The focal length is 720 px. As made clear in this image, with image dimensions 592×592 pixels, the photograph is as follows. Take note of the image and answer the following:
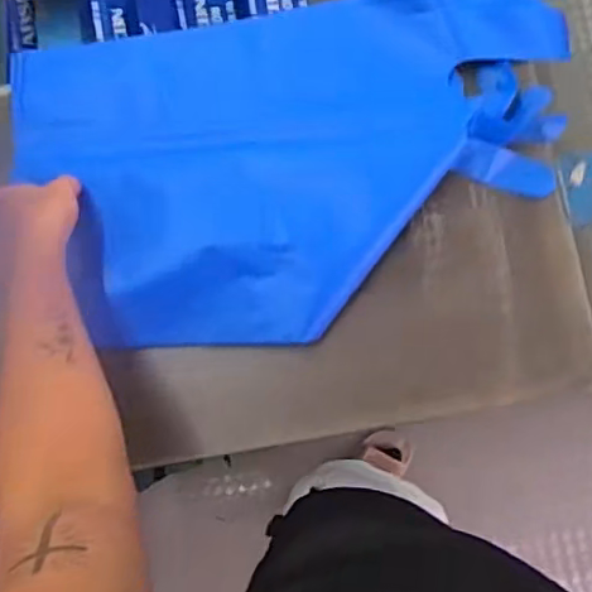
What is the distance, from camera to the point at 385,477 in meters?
0.883

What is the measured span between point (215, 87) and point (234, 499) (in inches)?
35.77

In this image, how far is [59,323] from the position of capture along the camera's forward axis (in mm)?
532

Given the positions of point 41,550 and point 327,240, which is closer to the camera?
point 41,550

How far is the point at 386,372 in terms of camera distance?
2.274ft

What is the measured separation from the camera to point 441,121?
707mm

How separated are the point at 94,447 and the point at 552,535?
3.854ft

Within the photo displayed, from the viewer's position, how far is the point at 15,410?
0.473 m

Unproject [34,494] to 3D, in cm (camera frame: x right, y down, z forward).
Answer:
(-16.0, 12.1, 44.0)

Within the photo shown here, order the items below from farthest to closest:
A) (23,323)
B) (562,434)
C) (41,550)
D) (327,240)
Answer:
(562,434) > (327,240) > (23,323) > (41,550)

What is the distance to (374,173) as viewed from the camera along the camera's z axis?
27.93 inches

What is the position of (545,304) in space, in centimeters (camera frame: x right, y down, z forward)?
(24.4, 0.9, 70.0)

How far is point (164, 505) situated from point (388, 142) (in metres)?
0.941

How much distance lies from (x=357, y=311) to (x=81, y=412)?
29.2 centimetres

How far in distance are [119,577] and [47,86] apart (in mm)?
512

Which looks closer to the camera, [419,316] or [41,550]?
[41,550]

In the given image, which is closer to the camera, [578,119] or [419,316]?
[419,316]

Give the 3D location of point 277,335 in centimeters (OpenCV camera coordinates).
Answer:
(-1.8, 3.7, 67.6)

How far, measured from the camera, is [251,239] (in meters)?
0.685

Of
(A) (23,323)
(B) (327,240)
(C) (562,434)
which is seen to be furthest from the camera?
(C) (562,434)

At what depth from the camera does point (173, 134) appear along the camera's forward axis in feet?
2.351

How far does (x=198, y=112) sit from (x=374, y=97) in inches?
6.99

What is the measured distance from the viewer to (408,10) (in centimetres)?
71.4
